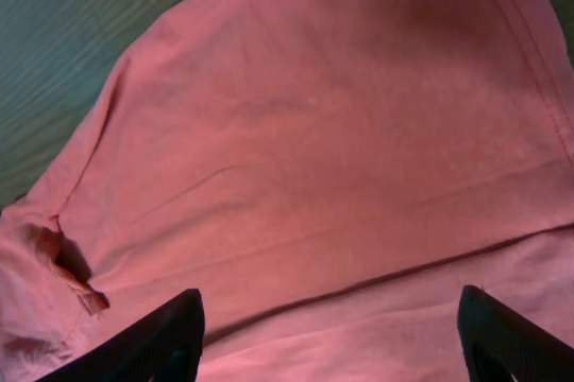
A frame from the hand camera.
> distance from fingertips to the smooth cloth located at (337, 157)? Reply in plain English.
It measures 13.5 cm.
